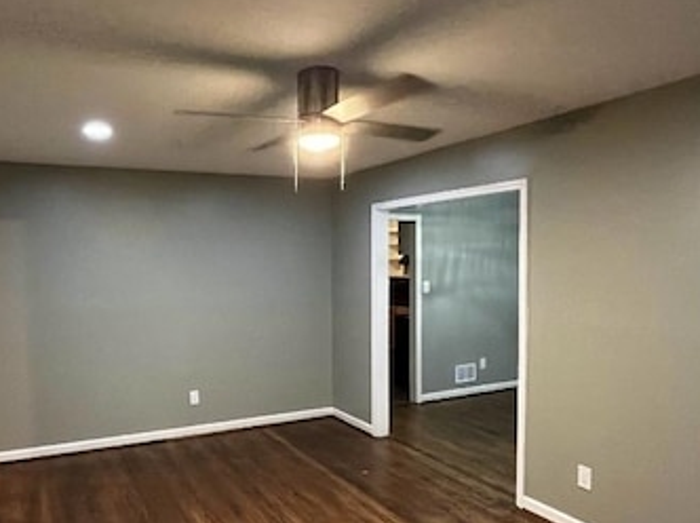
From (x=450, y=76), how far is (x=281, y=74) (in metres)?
0.73

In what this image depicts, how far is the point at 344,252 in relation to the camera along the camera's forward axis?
517 cm

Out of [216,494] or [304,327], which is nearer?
[216,494]

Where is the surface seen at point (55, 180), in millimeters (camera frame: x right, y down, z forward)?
(-2271, -622, 4050)

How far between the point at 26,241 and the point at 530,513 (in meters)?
3.90

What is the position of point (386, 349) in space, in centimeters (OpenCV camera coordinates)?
(27, 75, 484)

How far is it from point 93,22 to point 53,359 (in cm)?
315

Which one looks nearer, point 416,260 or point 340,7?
point 340,7

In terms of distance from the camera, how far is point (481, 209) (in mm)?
6412

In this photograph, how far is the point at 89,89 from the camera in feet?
7.76

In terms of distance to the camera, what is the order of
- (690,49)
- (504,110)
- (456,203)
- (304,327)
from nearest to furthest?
(690,49) → (504,110) → (304,327) → (456,203)

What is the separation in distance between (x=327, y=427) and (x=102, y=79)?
144 inches

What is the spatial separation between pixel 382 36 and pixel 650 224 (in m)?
1.70

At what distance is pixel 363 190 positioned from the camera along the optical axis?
4940 mm

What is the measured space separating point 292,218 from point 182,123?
2.18 metres

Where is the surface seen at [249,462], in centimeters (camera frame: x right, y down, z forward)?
(-77, 152, 408)

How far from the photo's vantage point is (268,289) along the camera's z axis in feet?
16.4

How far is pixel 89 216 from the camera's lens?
419 cm

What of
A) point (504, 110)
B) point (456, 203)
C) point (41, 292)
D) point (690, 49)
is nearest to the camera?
point (690, 49)

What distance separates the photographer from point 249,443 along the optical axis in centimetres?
451

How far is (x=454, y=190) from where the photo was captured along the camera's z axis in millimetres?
4038

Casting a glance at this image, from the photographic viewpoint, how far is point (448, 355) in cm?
619

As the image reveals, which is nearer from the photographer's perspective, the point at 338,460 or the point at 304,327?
the point at 338,460
